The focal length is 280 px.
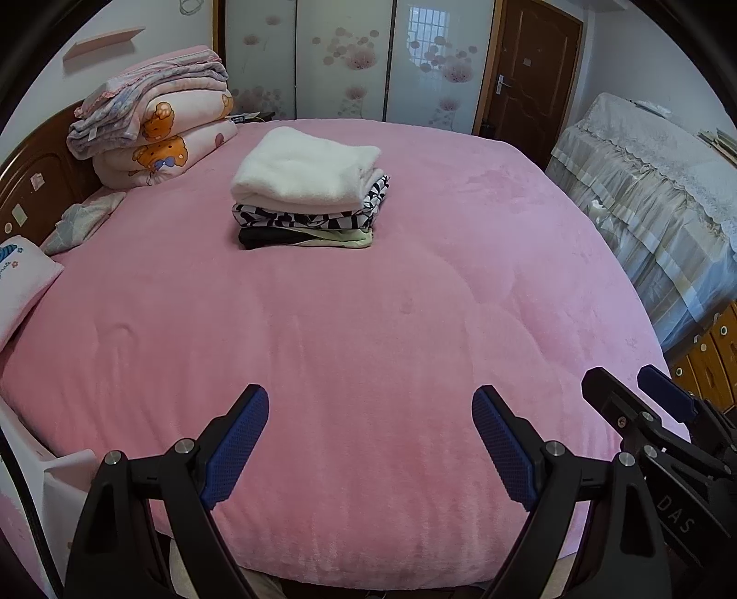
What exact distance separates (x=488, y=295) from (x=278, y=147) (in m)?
0.55

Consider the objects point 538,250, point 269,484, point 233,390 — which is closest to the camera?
point 269,484

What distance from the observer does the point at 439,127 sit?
179.1 cm

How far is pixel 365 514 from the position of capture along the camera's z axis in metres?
0.25

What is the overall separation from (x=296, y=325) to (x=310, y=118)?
209.4 centimetres

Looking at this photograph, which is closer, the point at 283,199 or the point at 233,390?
the point at 233,390

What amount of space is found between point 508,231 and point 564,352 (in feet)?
1.15

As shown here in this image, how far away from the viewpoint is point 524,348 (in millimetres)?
392

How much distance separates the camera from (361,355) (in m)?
0.38

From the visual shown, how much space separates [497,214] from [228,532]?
837 millimetres

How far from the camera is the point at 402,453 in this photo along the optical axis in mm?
299

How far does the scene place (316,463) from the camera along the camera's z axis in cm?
28.3

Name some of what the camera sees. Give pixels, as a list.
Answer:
- draped cabinet (654,193)

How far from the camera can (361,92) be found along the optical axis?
1622 millimetres

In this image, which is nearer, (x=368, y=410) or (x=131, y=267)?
(x=368, y=410)

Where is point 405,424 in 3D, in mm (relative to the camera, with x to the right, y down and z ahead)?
(46, 134, 322)

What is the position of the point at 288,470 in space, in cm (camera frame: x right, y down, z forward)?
(-8.8, 17.7, 27.6)

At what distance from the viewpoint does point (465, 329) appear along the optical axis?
414mm
